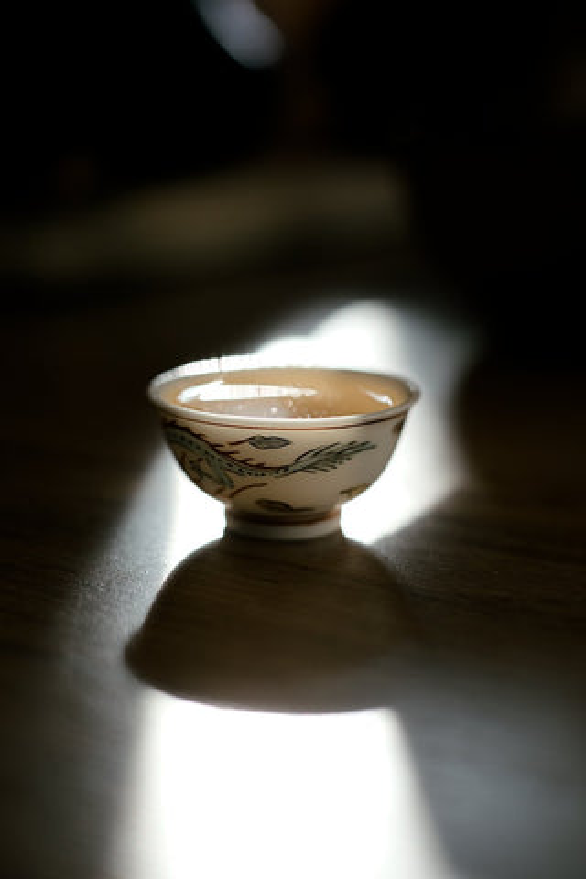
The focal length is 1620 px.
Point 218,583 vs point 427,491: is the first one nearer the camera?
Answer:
yep
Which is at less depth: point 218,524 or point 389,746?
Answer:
Should be point 389,746.
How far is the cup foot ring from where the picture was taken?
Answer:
I'd say 40.4 cm.
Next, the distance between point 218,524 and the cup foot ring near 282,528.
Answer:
Just about 2.3 cm.
